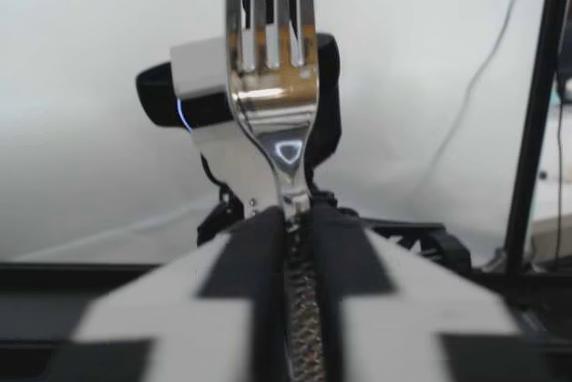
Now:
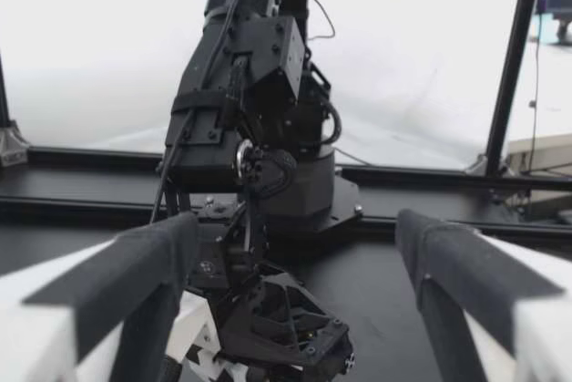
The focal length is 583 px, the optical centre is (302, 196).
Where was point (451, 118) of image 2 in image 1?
[462, 204]
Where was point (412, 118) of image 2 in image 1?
[416, 204]
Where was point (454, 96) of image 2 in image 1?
[466, 178]
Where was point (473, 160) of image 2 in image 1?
[490, 255]
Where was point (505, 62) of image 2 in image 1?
[525, 141]
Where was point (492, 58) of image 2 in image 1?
[509, 136]
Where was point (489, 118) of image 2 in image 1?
[507, 204]
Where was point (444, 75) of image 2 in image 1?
[453, 154]
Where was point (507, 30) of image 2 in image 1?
[526, 104]
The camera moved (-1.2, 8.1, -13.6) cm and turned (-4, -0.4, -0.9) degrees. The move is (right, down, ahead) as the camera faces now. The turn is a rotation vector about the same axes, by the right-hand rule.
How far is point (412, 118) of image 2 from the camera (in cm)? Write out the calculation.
Same point in image 1: (416, 204)
Lens distortion: small
Corrected for the turn = (416, 204) rotated by (4, 0.4, 0.9) degrees = (421, 165)
Shift in y = 165 - 118 = 47 px
Pixels from centre = 165 - 196 = -31 px
Depth = (focal length * move down - pixels from centre * move ahead) / shift = (583 * 8.1 - (-31) * (-13.6)) / 47 = (4722.3 - 421.6) / 47 = 4300.7 / 47 = 91.5 cm
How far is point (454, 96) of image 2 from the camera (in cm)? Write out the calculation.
Same point in image 1: (466, 178)
Lens distortion: small
Corrected for the turn = (466, 178) rotated by (4, 0.4, 0.9) degrees = (472, 140)
Shift in y = 140 - 96 = 44 px
Pixels from centre = 140 - 196 = -56 px
Depth = (focal length * move down - pixels from centre * move ahead) / shift = (583 * 8.1 - (-56) * (-13.6)) / 44 = (4722.3 - 761.6) / 44 = 3960.7 / 44 = 90.0 cm
